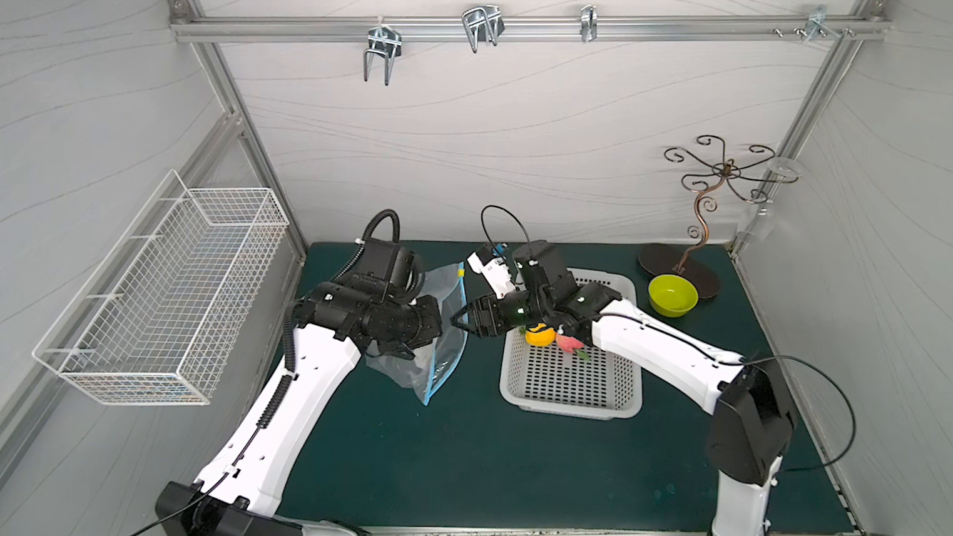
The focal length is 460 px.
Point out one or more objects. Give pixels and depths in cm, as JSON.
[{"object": "bronze wire jewelry stand", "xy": [656, 261], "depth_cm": 118.3}, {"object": "green plastic bowl", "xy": [672, 296], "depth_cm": 111.8}]
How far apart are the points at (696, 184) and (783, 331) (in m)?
0.455
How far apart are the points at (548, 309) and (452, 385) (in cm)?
24.2
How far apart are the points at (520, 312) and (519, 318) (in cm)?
1.2
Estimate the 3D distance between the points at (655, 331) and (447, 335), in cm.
41.3
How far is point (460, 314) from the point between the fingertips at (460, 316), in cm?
4.7
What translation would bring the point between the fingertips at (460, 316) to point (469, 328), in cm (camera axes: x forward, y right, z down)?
-5.3, 1.9, 1.5
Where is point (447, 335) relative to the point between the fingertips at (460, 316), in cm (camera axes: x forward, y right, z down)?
4.9, -3.0, 3.8
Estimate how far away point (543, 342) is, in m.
0.992
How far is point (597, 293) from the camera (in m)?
0.635
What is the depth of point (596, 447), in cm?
89.7
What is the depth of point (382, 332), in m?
0.537
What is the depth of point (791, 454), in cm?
55.3
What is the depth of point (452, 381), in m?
0.779
